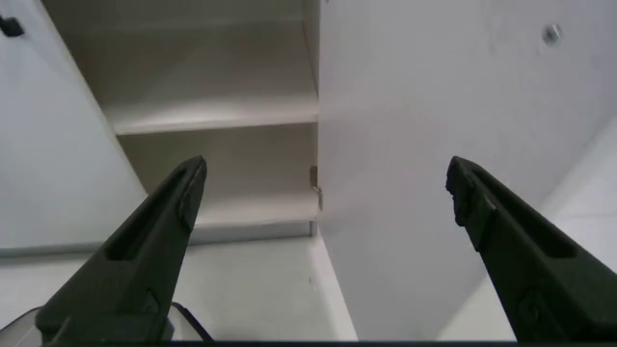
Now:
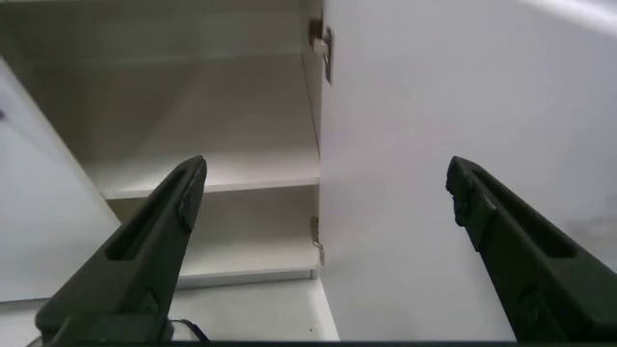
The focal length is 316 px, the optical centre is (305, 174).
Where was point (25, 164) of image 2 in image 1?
[44, 89]
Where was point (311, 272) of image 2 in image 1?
[311, 224]
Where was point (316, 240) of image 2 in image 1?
[315, 185]
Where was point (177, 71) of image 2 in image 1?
[183, 35]
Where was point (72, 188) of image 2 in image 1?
[86, 117]
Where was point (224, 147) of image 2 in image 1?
[227, 92]
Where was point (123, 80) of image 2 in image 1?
[132, 42]
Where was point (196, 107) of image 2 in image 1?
[201, 62]
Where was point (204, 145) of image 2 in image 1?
[209, 90]
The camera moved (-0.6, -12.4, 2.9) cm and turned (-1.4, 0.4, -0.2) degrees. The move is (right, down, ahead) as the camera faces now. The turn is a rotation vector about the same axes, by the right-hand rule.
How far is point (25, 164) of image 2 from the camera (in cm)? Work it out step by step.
Match in image 1: (44, 89)
Lens distortion: small
Without the rotation = (44, 89) rotated by (1.4, -0.4, 0.2) degrees = (39, 79)
Parallax in y = 79 - 164 = -85 px
Pixels from centre = 79 - 174 = -95 px
Depth = (focal length * move down - pixels from centre * move ahead) / parallax = (316 * (-12.4) - (-95) * 2.9) / (-85) = (-3918.4 - (-275.5)) / (-85) = -3642.9 / (-85) = 42.9 cm
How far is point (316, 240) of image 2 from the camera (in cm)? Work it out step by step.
Match in image 1: (315, 185)
Lens distortion: small
Without the rotation = (315, 185) rotated by (1.4, -0.4, 0.2) degrees = (313, 177)
Parallax in y = 177 - 240 = -63 px
Pixels from centre = 177 - 174 = 3 px
Depth = (focal length * move down - pixels from centre * move ahead) / parallax = (316 * (-12.4) - 3 * 2.9) / (-63) = (-3918.4 - 8.7) / (-63) = -3927.1 / (-63) = 62.3 cm
